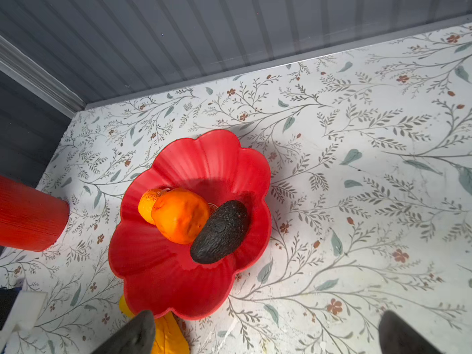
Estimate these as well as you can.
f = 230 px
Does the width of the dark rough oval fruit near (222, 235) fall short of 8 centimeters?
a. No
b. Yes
b
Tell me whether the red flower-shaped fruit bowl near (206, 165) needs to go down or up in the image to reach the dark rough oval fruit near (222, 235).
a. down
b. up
a
